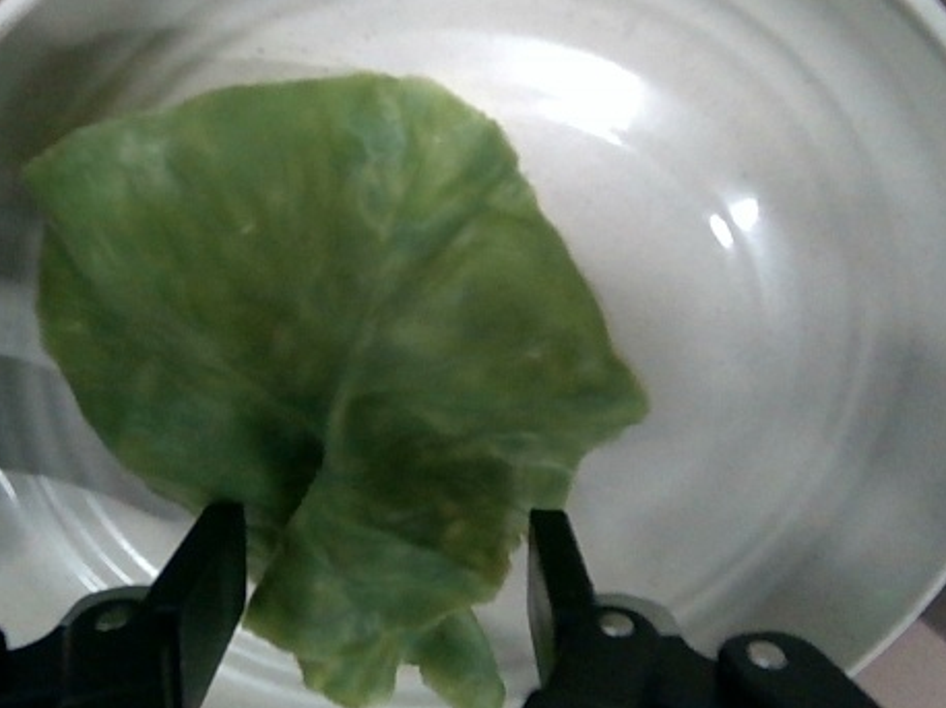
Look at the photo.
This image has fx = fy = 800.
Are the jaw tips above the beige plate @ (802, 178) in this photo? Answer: no
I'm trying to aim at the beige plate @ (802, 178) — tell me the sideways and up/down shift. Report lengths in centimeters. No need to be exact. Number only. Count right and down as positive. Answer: [8, -8]
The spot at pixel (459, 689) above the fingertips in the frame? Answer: no
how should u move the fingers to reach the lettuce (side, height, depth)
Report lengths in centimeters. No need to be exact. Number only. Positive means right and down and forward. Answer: [-1, -5, -3]
